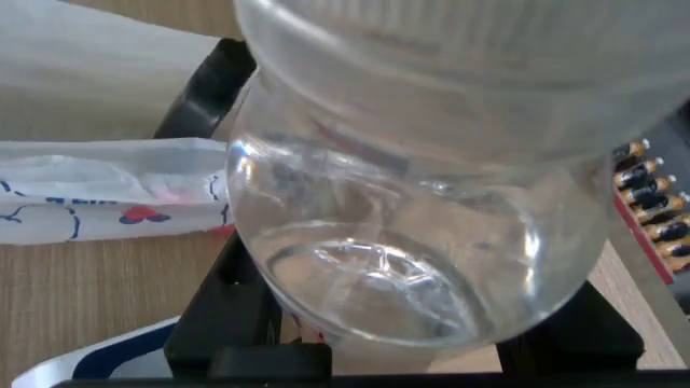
[request] Estimate how far from the lens the spot at pixel (x=90, y=24) is.
(A) 163 millimetres
(B) 287 millimetres
[reply] B
[request] The spot at pixel (x=124, y=239) is how far from the camera?
(A) 139 millimetres
(B) 520 millimetres
(C) 269 millimetres
(D) 1004 millimetres
[reply] C
[request] If I'm looking through this camera, how far away is the spot at pixel (x=30, y=56)?
(A) 560 millimetres
(B) 265 millimetres
[reply] B
[request] Which is closest to the camera between the spot at pixel (x=43, y=332) and the spot at pixel (x=150, y=94)?
(A) the spot at pixel (x=150, y=94)
(B) the spot at pixel (x=43, y=332)
[reply] B
[request] Distance from the spot at pixel (x=43, y=332) to the spot at pixel (x=90, y=24)?
(A) 883 millimetres
(B) 460 millimetres
(C) 239 millimetres
[reply] C
[request] depth from camera for the spot at pixel (x=71, y=316)
(A) 228 millimetres
(B) 125 millimetres
[reply] A
